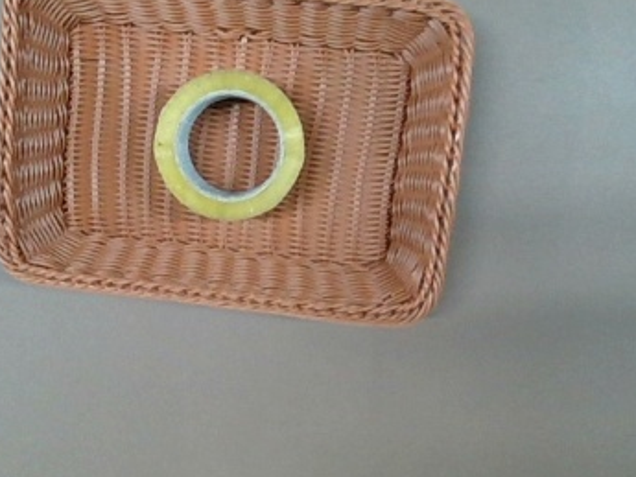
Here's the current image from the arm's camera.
From the lens, the spot at pixel 61,124 is about 577 millimetres away.
Measured from the camera, the spot at pixel 450,129 is 534 millimetres away.
In this image, the depth of the spot at pixel 576,442 is roughly 628 millimetres.
From the lens, the spot at pixel 279,52 is about 579 millimetres away.
The depth of the spot at pixel 35,317 is 599 millimetres.
